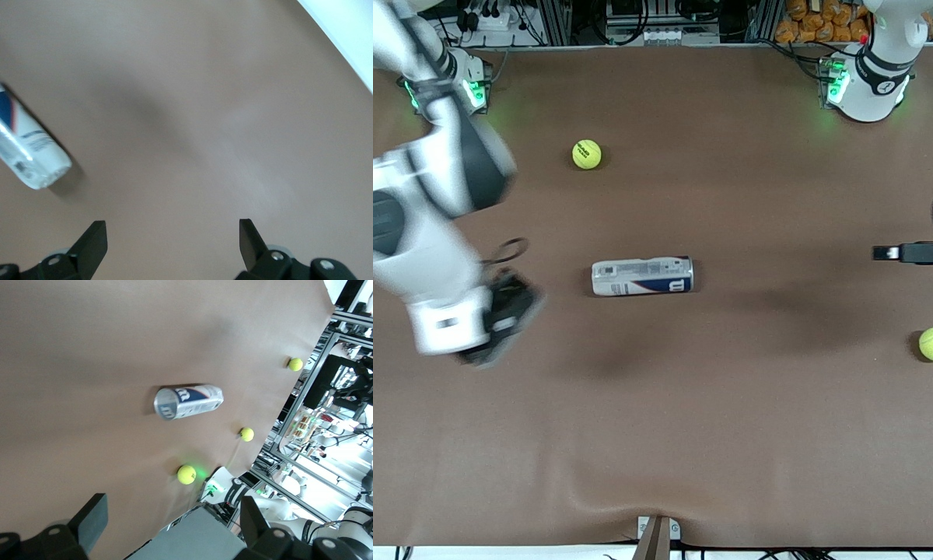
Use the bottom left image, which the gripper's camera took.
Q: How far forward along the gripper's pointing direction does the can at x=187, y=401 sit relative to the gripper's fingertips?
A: Approx. 39.0 centimetres.
